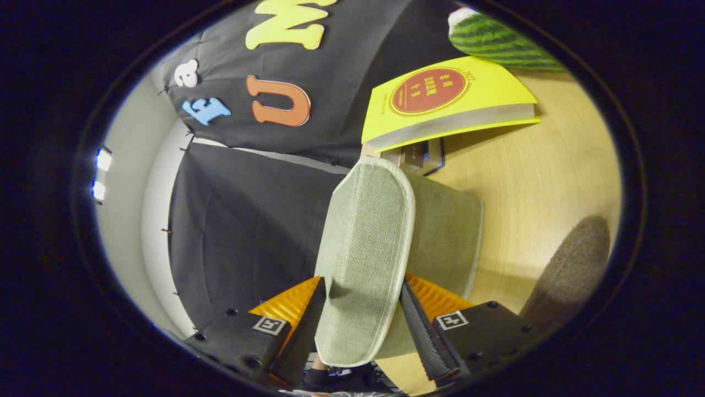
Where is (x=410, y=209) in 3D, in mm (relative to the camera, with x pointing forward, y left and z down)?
(121, -37, 7)

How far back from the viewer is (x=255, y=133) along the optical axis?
910mm

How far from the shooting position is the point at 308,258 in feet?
3.56

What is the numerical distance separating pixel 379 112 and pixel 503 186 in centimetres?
24.1

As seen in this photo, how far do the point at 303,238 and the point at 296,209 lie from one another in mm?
219

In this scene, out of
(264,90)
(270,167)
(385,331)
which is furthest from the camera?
(270,167)

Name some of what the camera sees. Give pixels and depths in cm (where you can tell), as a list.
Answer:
- green striped watermelon plush [495, 41]
- thick yellow book [446, 102]: 17.5 cm
- small dark box [421, 154]: 30.2 cm
- wooden table [551, 176]
- white wall [129, 182]
- pale green woven slipper [366, 242]: 11.7 cm

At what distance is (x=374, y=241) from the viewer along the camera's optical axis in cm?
11.7

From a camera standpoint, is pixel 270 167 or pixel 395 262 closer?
pixel 395 262

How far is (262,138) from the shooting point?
0.95 meters

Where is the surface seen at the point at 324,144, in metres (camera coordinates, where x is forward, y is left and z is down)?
(0.880, 0.173, -0.341)

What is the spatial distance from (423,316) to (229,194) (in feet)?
4.43

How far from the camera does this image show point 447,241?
0.16 m

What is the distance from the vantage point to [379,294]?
0.11 m

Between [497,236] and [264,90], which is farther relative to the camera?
[264,90]

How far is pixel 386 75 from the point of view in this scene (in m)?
0.39

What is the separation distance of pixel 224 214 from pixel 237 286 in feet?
1.97

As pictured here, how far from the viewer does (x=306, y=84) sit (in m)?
0.49
